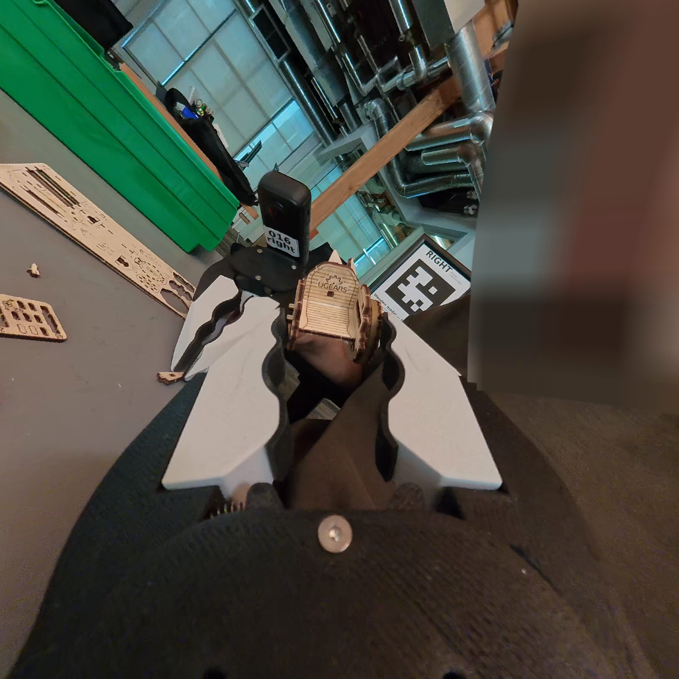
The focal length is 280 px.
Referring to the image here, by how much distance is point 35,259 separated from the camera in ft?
0.607

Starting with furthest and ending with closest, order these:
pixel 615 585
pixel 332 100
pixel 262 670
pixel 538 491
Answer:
pixel 332 100, pixel 615 585, pixel 538 491, pixel 262 670

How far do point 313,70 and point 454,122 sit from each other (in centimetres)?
319.7

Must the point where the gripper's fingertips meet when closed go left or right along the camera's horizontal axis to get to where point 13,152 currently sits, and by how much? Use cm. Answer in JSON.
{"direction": "left", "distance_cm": 28.0}

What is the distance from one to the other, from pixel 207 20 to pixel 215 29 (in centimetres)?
15.2

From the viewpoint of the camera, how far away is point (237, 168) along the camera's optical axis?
1.448 m

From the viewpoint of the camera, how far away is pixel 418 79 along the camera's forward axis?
2.442m

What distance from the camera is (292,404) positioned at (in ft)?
1.706

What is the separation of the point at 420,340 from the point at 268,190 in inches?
7.75

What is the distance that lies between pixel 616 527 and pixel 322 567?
0.723 feet

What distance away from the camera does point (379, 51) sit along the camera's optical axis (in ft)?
11.197

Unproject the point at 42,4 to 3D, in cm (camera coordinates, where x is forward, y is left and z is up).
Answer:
(28.2, 29.4, 33.2)

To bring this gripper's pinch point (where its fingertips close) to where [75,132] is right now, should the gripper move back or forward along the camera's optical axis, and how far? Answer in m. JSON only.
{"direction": "forward", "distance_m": 0.184}

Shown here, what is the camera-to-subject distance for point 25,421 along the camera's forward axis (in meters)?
0.120

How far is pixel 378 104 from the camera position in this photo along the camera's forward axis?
134.02 inches

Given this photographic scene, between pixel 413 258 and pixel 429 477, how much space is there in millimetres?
904

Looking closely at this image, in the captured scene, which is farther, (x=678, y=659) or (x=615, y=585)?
(x=615, y=585)

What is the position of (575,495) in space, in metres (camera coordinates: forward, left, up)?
(0.186, -0.155, -0.102)

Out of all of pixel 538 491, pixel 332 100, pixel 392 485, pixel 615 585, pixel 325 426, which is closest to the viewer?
pixel 538 491

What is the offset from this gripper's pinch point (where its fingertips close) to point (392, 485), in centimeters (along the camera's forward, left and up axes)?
(9.0, -4.5, -13.9)

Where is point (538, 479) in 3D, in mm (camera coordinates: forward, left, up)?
(63, -44, -31)

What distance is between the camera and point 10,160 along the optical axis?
0.235 meters

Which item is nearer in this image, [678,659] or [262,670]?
[262,670]

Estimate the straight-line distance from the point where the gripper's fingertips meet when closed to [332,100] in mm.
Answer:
5655

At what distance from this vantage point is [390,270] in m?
0.907

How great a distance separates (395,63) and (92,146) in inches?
163.14

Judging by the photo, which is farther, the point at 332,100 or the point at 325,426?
the point at 332,100
